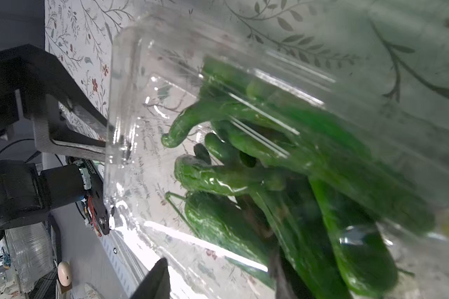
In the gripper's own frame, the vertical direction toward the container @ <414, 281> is down.
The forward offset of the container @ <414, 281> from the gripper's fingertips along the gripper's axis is 1.6 centimeters.
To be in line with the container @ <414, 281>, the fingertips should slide 9.6 centimeters to the right.
